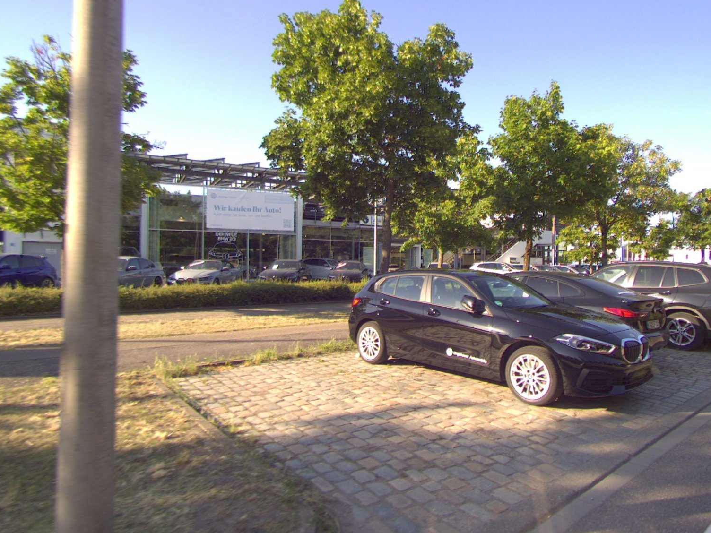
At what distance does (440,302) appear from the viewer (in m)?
6.63

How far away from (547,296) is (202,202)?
2646 cm

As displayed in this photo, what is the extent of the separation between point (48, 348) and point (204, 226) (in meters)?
23.2

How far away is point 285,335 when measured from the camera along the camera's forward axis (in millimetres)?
9087

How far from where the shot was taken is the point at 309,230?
38.3m

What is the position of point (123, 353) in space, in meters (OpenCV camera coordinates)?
(-3.48, 1.25, 7.15)

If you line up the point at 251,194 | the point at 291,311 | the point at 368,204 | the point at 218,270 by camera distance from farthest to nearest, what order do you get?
the point at 251,194
the point at 218,270
the point at 368,204
the point at 291,311

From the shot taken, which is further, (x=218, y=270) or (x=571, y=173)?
(x=218, y=270)

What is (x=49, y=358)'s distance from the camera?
21.9ft

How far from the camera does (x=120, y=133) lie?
2.21 meters

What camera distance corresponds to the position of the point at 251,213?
3068 centimetres

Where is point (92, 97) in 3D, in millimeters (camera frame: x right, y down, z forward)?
(-1160, -719, 2114)

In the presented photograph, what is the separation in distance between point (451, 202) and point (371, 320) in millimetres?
13367

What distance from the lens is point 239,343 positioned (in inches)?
318

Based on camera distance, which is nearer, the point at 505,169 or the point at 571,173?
the point at 571,173

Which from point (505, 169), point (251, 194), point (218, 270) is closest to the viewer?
point (505, 169)

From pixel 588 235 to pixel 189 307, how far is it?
27.2 meters

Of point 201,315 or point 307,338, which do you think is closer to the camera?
point 307,338

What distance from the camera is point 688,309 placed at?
872cm

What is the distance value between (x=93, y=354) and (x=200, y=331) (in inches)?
88.6

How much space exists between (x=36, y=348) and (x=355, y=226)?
106ft

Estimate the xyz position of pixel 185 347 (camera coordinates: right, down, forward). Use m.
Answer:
(-2.75, 1.26, 7.69)

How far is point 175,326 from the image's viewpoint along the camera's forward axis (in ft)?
32.0
